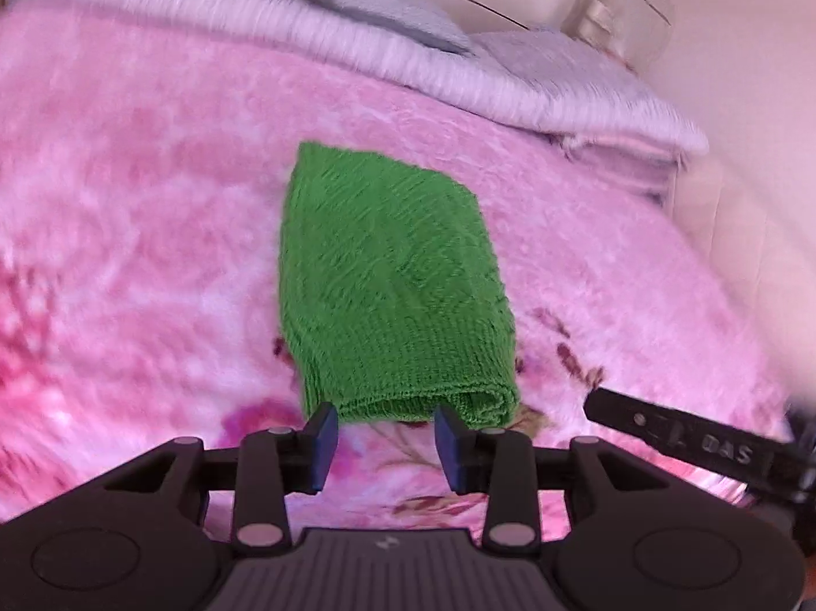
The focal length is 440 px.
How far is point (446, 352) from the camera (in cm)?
29.5
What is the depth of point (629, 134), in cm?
91.4
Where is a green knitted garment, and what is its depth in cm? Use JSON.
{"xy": [396, 318], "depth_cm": 30.6}
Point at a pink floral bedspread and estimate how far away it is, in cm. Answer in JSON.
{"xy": [114, 165], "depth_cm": 35.3}
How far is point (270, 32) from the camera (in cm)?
71.8
